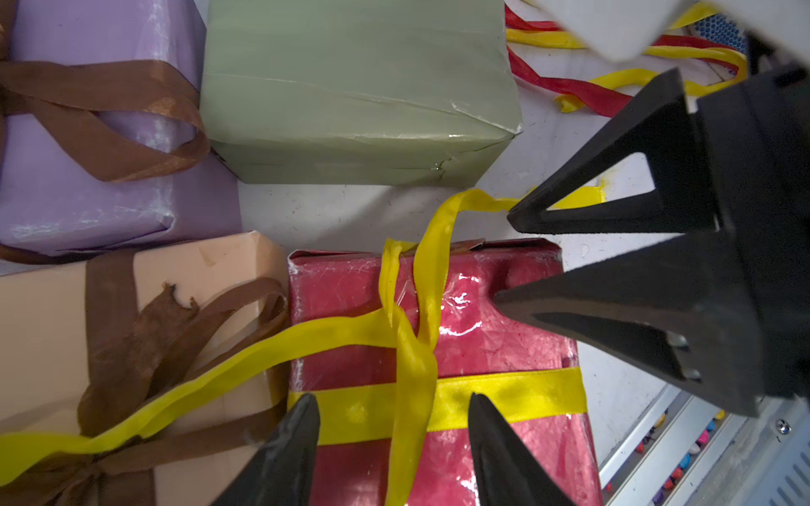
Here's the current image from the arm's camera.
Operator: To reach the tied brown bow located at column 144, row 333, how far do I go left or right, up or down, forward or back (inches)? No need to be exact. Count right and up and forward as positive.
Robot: (-4, 0, 1)
